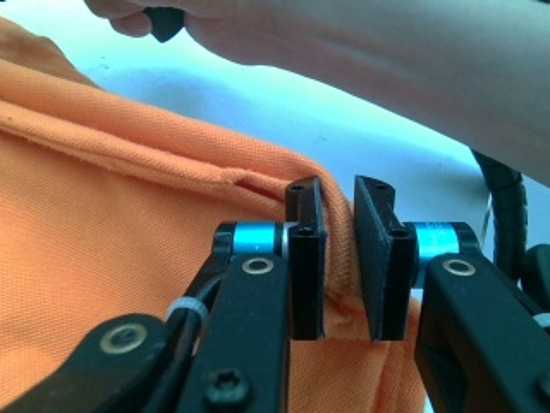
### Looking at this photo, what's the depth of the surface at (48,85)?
7 inches

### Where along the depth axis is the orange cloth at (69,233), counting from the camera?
7 inches

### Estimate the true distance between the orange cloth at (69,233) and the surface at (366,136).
6 inches

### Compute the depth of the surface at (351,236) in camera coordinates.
4 inches

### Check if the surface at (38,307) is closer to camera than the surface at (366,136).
yes

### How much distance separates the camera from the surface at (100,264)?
7 inches

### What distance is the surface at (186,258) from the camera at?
6 inches

